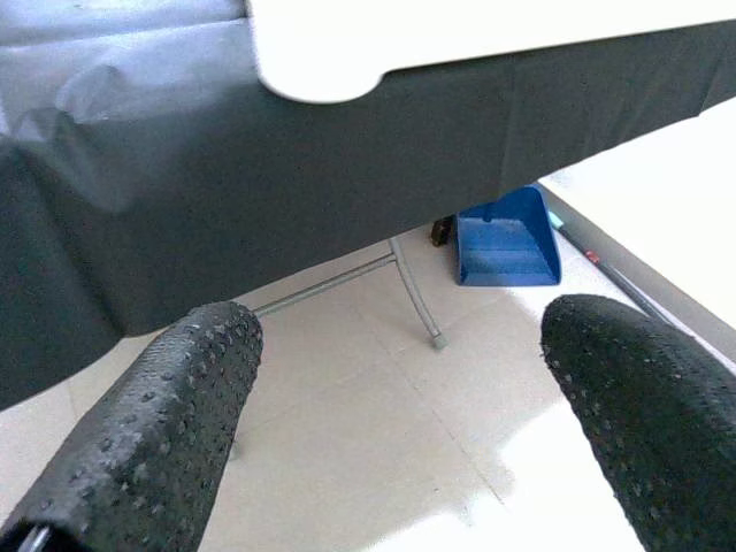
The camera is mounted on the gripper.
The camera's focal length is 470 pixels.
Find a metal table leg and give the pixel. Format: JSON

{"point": [414, 292]}

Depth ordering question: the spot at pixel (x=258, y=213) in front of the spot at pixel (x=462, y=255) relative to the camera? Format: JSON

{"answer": true}

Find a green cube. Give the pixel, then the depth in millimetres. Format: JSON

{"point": null, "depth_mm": null}

